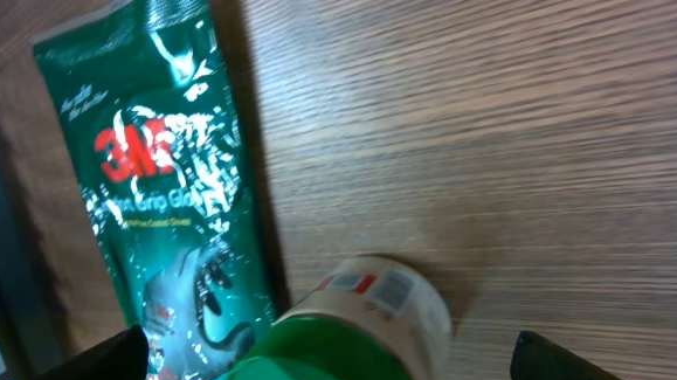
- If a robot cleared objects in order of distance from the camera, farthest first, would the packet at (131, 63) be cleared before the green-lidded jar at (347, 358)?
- Yes
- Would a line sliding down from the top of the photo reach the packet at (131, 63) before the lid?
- Yes
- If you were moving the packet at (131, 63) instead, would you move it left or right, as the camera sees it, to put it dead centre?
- Right
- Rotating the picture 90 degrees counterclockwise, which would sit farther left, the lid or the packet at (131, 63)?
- The packet
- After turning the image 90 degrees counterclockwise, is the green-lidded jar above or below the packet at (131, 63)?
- Above
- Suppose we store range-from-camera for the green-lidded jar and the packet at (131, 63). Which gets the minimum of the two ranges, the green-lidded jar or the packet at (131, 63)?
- The green-lidded jar
